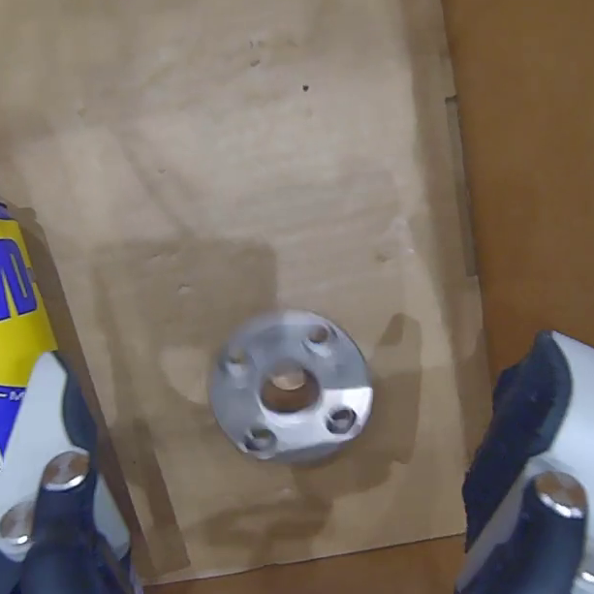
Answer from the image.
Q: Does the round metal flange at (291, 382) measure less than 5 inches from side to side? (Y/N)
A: Y.
